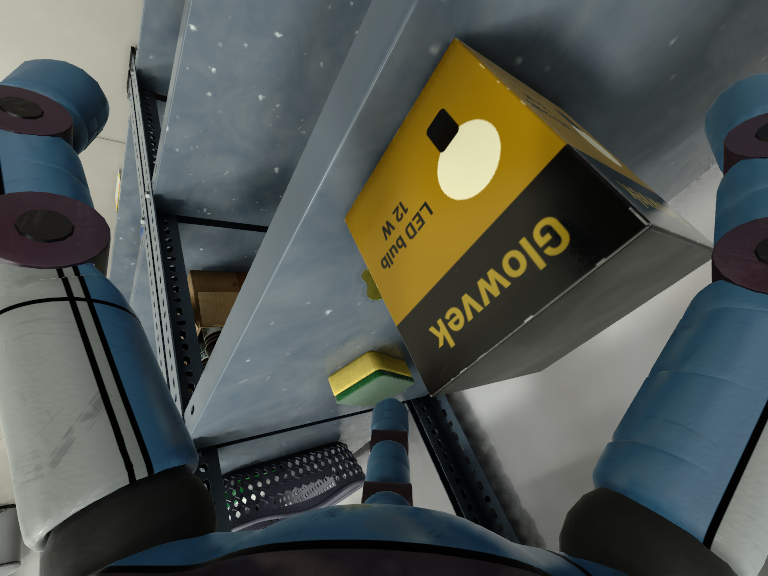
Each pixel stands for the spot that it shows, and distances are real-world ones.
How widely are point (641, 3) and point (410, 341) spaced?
0.21 m

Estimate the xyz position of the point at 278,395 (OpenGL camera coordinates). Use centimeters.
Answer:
(-11.5, -11.7, -41.4)

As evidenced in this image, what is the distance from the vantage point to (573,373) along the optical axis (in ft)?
1.72

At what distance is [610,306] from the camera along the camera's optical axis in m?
0.17

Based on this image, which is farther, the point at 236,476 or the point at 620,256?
the point at 236,476

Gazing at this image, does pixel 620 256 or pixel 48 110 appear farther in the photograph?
pixel 620 256

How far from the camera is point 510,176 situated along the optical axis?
0.474ft

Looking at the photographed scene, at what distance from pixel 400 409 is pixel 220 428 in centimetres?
32.1

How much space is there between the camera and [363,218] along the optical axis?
8.52 inches

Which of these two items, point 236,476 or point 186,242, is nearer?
point 236,476

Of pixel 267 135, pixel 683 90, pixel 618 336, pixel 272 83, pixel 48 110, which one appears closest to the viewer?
pixel 48 110

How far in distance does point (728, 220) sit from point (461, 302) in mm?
99

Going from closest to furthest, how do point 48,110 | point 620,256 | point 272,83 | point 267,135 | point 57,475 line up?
1. point 57,475
2. point 48,110
3. point 620,256
4. point 272,83
5. point 267,135

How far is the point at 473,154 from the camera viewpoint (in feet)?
0.52

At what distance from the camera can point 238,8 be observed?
463mm

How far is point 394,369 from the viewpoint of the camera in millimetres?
435

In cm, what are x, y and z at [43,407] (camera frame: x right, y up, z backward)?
(-4.3, -1.5, -4.8)

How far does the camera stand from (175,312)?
0.54 meters

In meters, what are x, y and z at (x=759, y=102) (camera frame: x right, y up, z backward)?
(0.079, 0.039, -0.080)

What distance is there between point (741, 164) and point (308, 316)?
0.27 metres

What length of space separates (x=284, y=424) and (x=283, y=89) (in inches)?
18.78

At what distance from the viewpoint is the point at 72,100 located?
8.6 cm

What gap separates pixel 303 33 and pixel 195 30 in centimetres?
13.4
